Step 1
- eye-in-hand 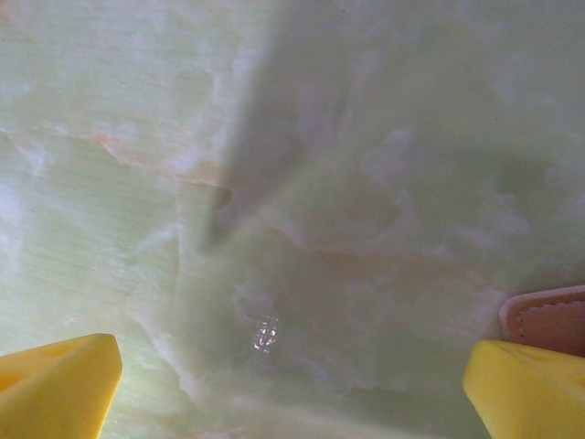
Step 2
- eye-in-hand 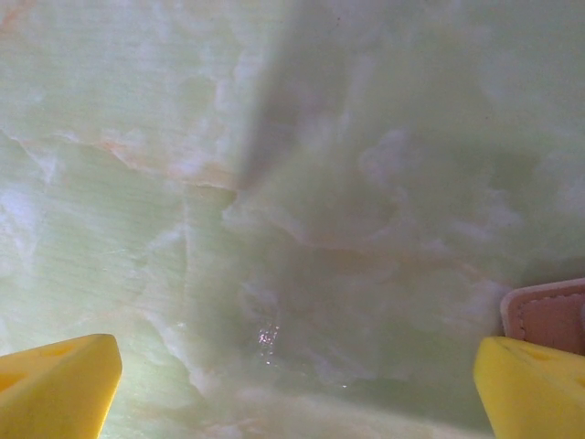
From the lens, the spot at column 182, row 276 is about 4.3in away.
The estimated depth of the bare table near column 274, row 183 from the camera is 3.9in.
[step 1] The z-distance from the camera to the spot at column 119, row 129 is 4.0in.
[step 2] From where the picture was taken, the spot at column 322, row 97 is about 3.7in away.
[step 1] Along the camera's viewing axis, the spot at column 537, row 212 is 3.3in out.
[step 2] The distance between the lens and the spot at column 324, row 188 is 3.8in.
